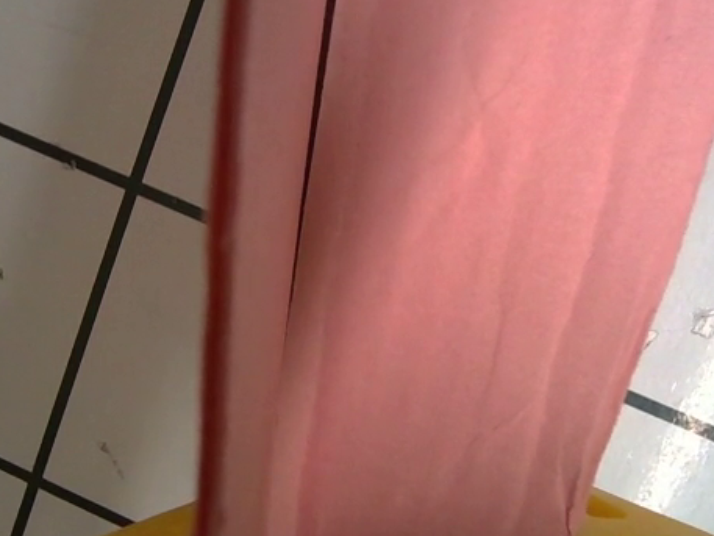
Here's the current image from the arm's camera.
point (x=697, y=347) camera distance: 160 mm.
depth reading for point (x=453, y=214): 61 mm.
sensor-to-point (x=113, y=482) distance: 193 mm.
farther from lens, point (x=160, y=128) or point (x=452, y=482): Point (x=160, y=128).
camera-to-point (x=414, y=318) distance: 63 mm.
